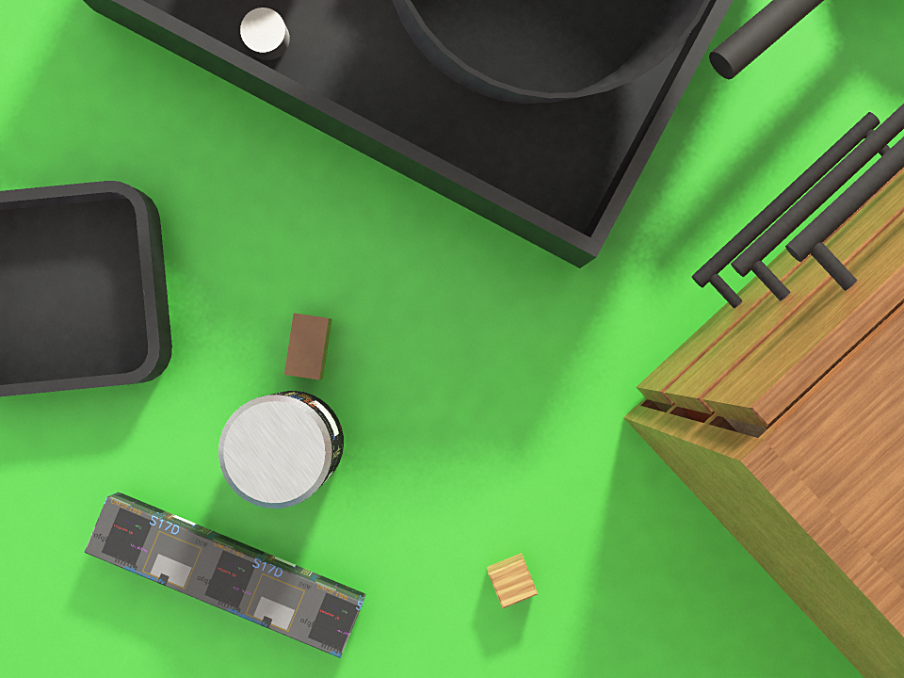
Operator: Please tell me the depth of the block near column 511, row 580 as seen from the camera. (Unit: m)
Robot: approximately 1.003 meters
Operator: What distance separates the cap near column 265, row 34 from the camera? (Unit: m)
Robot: approximately 1.008 meters
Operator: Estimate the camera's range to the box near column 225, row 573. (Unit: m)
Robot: approximately 0.999 meters
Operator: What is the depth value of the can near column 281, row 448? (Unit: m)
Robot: approximately 0.927 meters
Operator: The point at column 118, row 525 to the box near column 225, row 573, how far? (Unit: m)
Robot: approximately 0.082 meters
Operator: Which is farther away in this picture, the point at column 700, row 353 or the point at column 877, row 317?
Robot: the point at column 700, row 353
